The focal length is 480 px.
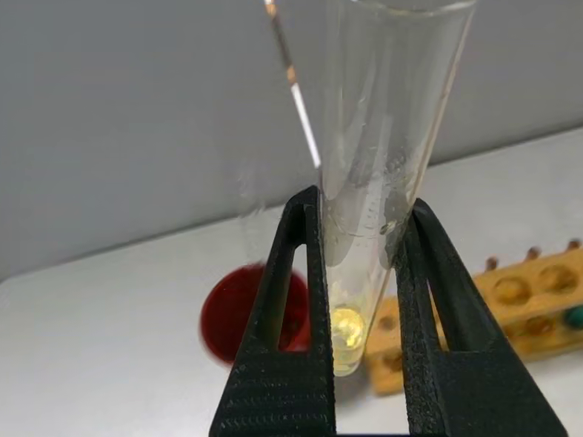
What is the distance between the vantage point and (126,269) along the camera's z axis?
1.722ft

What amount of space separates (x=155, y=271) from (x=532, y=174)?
15.70 inches

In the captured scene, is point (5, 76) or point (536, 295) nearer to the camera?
point (536, 295)

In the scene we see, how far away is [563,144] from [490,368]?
478mm

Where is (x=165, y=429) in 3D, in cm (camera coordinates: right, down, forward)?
(-10.4, 17.4, 39.8)

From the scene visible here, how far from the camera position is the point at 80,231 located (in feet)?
1.700

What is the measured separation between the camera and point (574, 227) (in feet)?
1.357

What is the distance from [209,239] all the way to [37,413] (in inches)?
8.83

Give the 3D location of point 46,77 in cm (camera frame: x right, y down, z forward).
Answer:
(-19.0, -11.0, 37.8)

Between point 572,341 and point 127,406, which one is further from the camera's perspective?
point 127,406

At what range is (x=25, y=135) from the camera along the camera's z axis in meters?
0.416

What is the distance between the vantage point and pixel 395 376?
1.184ft

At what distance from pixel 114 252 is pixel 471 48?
42.4 cm

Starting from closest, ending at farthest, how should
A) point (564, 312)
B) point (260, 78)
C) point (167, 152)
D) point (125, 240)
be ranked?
point (564, 312), point (260, 78), point (167, 152), point (125, 240)

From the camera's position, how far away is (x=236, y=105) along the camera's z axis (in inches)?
16.67

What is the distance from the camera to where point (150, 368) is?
0.439m

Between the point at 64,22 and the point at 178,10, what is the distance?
0.081m

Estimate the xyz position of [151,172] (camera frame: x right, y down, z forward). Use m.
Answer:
(-0.135, -0.045, 0.470)

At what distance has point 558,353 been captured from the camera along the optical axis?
352 mm

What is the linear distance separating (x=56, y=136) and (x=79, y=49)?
0.298 ft

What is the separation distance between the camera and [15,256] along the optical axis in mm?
534

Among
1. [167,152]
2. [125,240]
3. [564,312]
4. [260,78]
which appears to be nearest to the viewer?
[564,312]
